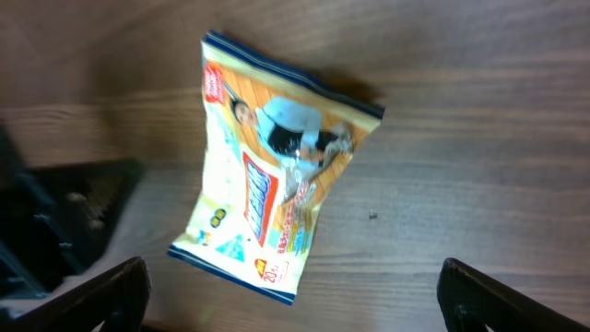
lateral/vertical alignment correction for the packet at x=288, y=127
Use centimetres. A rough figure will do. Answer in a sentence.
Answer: Centering the claw on the packet means moving it 0 centimeters left and 1 centimeter up.
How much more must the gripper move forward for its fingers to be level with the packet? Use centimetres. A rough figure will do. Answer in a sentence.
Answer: Moving straight along its axis, the tool tip reaches the level of the packet after 12 centimeters.
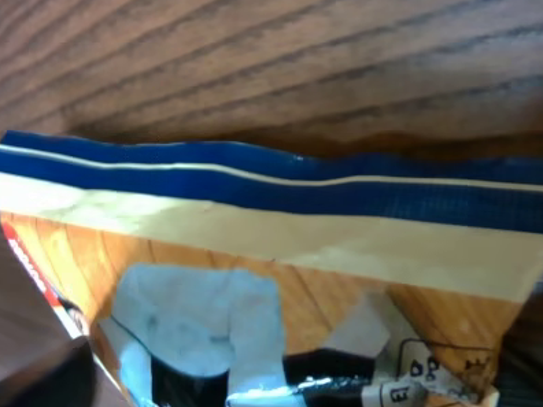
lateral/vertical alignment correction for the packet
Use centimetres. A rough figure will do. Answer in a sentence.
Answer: Centering the claw on the packet means moving it 0 centimeters right and 3 centimeters up.
